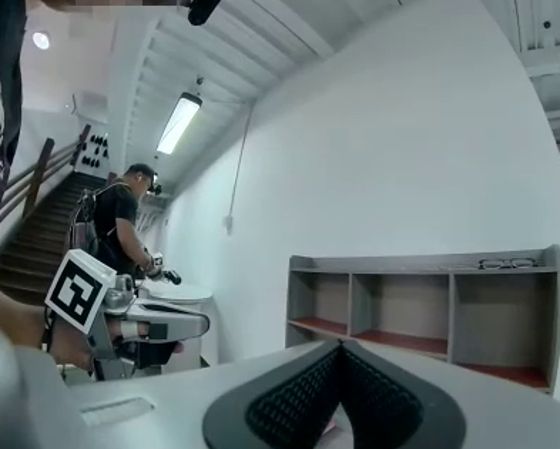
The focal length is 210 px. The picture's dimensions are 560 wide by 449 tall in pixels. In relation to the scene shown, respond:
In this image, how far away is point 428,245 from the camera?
0.552m

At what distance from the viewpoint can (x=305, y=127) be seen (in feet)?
4.069

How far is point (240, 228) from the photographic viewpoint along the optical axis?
1635mm

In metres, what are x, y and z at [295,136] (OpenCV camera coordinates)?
(0.079, -0.548, 1.307)

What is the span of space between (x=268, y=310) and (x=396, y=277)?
2.539ft

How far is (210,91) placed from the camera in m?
2.083

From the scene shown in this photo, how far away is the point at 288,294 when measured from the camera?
849 mm

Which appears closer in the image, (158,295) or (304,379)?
(304,379)

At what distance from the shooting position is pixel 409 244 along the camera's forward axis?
60.5cm

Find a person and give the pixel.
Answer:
[123,213]

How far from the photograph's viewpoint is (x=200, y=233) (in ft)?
8.030

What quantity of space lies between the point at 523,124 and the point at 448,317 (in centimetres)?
65.3

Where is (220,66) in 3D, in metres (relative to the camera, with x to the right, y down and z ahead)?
(-0.604, -1.384, 1.754)

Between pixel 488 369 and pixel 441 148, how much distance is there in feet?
2.301

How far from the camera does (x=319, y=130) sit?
1.121 metres

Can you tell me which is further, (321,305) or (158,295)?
(158,295)

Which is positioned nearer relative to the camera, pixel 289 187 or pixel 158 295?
pixel 289 187

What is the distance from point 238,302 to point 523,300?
1.513 metres
